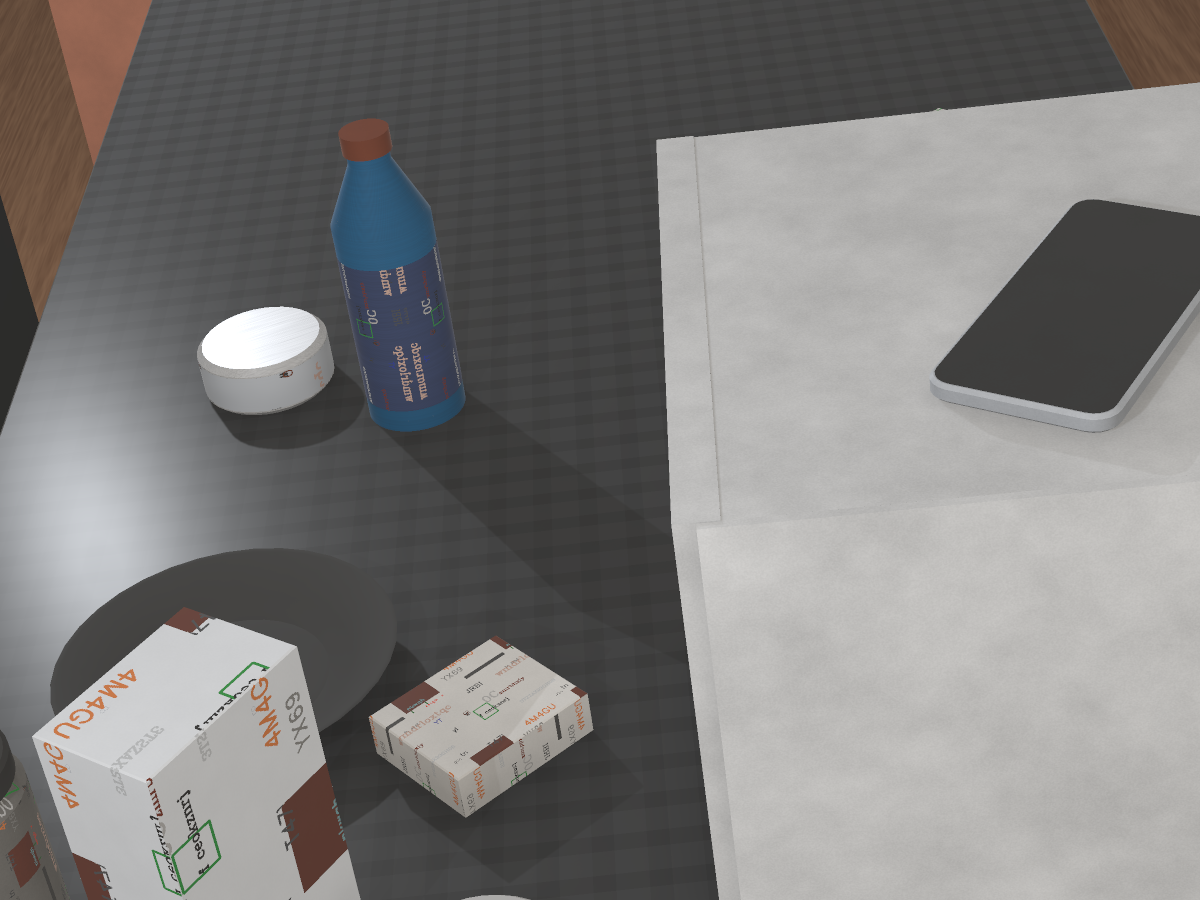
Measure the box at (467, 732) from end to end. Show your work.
True size ≈ 9.0 cm
Edge pixels: (407, 774), (553, 673)
Apparent size = √((553 − 407)² + (774 − 673)²) = 178 px
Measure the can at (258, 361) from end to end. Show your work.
True size ≈ 8.3 cm
Edge pixels: (202, 376), (329, 344)
Apparent size = √((329 − 202)² + (376 − 344)²) = 131 px
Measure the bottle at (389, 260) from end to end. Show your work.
True size ≈ 19.9 cm
Edge pixels: (361, 120), (423, 429)
Apparent size = √((423 − 361)² + (429 − 120)²) = 315 px
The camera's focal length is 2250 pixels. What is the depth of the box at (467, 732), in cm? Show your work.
Depth = focal length × true size / apparent size = 2250 × 9.0 / 178 = 113.8 cm
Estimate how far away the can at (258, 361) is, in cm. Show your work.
Depth = focal length × true size / apparent size = 2250 × 8.3 / 131 = 142.6 cm
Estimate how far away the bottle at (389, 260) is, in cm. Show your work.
Depth = focal length × true size / apparent size = 2250 × 19.9 / 315 = 142.1 cm
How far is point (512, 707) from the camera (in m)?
1.13
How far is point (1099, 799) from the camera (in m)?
0.85
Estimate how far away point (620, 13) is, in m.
1.91
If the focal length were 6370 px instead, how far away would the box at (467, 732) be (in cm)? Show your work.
Depth = focal length × true size / apparent size = 6370 × 9.0 / 178 = 322.1 cm
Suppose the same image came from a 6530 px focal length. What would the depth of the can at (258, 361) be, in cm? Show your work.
Depth = focal length × true size / apparent size = 6530 × 8.3 / 131 = 413.7 cm
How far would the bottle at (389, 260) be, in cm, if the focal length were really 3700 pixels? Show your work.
Depth = focal length × true size / apparent size = 3700 × 19.9 / 315 = 233.7 cm
